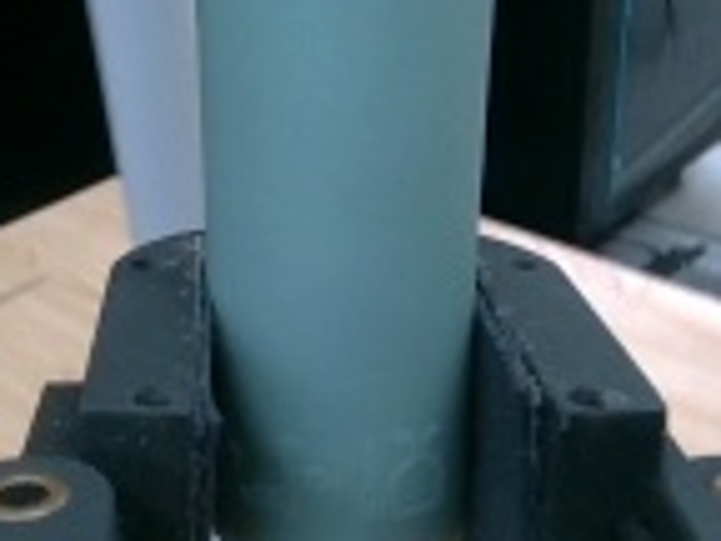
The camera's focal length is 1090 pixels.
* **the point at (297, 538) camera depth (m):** 0.091
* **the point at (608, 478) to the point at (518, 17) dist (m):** 1.571
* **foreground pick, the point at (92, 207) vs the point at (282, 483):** point at (282, 483)
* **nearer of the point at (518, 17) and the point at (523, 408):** point at (523, 408)
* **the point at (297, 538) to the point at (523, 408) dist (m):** 0.024
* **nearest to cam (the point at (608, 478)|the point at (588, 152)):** point at (608, 478)
